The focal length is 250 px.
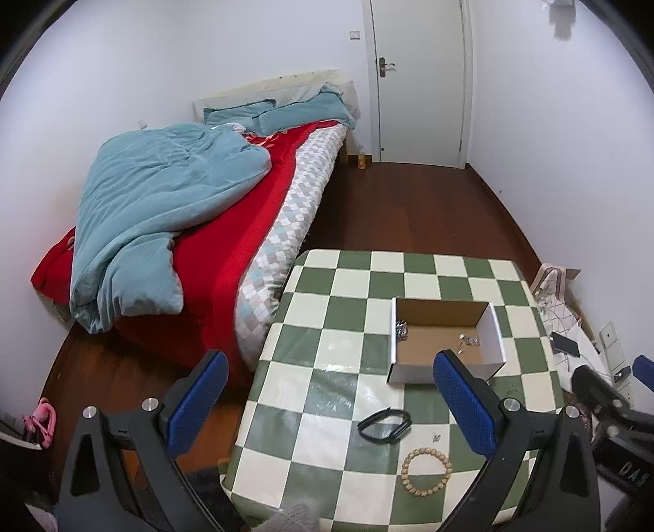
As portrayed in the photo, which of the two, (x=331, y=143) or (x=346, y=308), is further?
(x=331, y=143)

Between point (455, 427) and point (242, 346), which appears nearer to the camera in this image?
point (455, 427)

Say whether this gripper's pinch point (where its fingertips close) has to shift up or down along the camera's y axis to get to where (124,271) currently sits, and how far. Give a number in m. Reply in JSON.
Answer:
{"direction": "up", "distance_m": 0.049}

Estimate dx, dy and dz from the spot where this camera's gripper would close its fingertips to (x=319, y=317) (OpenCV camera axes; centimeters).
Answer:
(-1.8, 3.8, 32.8)

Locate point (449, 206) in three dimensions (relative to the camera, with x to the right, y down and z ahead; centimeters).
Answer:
(82.7, -49.1, 153.0)

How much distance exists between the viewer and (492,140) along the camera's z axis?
4.517 feet

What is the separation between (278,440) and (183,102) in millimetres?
2779

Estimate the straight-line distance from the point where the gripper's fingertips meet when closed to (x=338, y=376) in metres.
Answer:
0.271

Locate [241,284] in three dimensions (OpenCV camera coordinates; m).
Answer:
(-0.181, 0.013, 0.496)

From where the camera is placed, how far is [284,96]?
170.8cm

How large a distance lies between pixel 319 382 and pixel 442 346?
216 mm

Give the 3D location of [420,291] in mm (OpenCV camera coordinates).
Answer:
(184, 28, 480)

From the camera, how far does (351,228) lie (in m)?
1.402

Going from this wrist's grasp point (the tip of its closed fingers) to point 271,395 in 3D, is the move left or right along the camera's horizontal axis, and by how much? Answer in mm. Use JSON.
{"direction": "left", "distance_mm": 90}

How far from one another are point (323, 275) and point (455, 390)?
1.499 ft

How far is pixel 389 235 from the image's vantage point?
1.337 metres

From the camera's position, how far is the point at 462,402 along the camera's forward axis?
0.077m

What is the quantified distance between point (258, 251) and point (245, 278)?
8.8cm

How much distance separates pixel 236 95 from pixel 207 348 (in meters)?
2.251

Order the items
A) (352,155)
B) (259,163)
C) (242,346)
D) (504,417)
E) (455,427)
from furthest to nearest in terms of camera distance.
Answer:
(352,155) > (259,163) > (242,346) > (455,427) > (504,417)

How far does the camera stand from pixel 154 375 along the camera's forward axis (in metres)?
0.795

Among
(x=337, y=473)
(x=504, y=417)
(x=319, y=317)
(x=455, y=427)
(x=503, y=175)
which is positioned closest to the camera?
(x=504, y=417)

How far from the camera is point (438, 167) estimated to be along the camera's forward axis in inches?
80.00

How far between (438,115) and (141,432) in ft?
7.962

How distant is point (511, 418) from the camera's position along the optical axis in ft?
0.180

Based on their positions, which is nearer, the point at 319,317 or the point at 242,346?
the point at 319,317

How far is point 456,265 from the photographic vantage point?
20.54 inches
